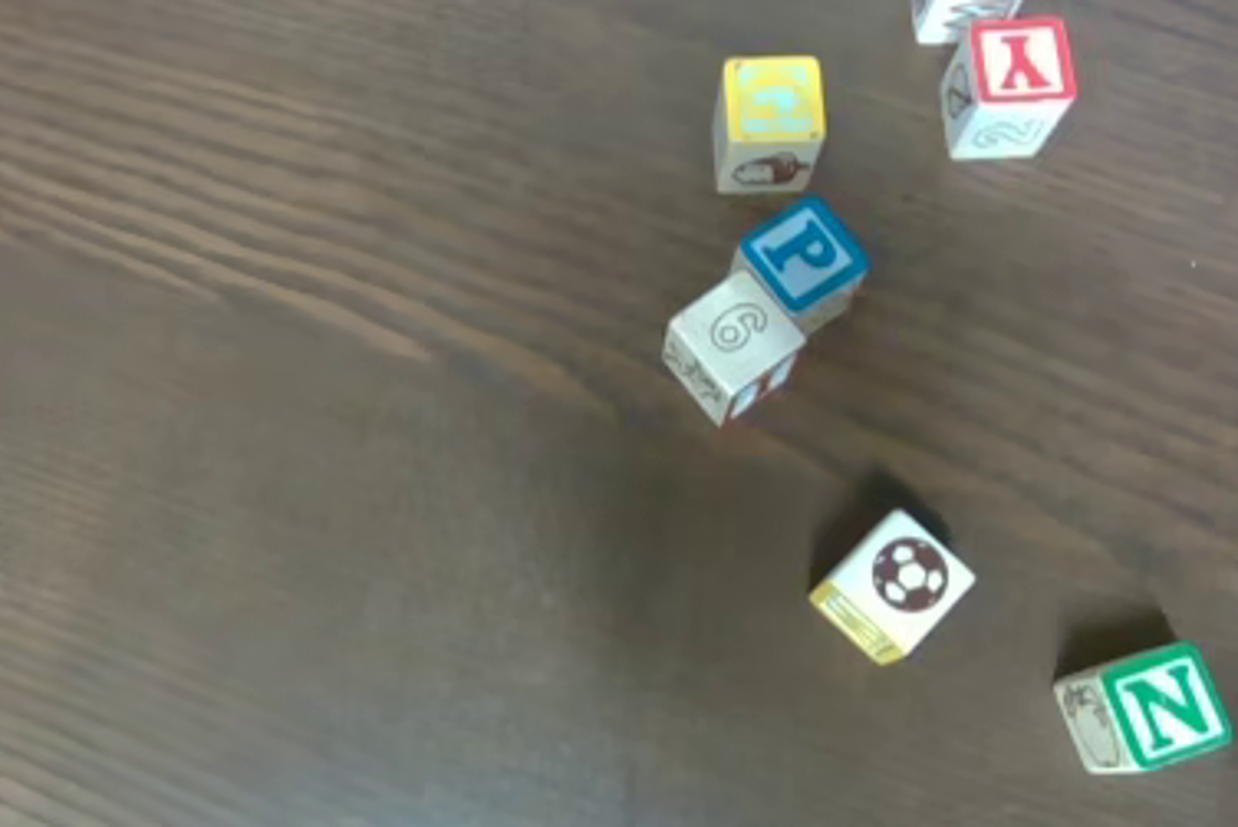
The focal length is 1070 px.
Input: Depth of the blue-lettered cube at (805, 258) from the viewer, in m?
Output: 0.323
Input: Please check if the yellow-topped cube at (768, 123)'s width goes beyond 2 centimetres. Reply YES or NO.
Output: YES
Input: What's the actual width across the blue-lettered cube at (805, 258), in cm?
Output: 3.4
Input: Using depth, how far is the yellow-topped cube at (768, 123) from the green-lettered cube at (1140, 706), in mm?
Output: 205
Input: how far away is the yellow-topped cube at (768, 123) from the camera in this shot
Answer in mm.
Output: 334
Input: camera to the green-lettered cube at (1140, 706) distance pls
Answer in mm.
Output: 293
